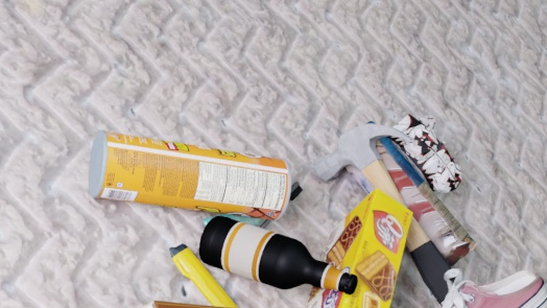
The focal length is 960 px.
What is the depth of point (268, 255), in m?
1.044
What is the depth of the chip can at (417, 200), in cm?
133.0
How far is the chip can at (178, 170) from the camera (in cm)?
108.6
